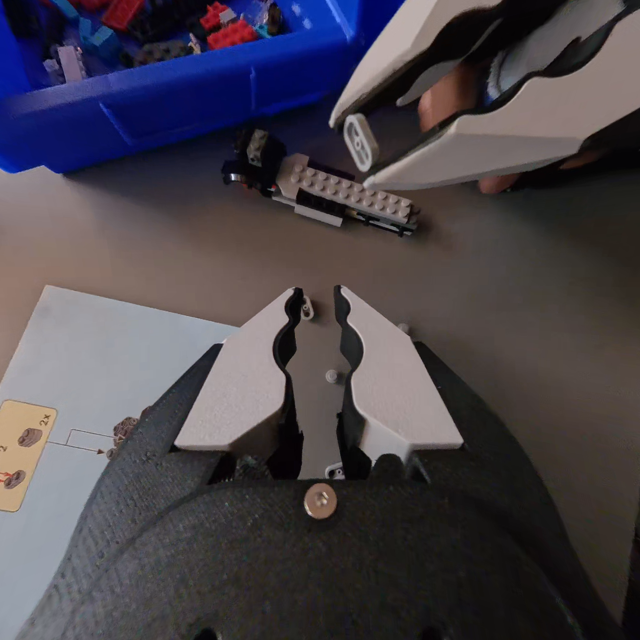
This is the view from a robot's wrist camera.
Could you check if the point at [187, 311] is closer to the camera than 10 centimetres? No.
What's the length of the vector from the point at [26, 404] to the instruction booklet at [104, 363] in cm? 4.2 centimetres.
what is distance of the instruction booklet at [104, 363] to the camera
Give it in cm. 15.3 centimetres.
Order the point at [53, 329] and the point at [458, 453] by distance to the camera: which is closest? The point at [458, 453].
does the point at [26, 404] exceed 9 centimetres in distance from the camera Yes.
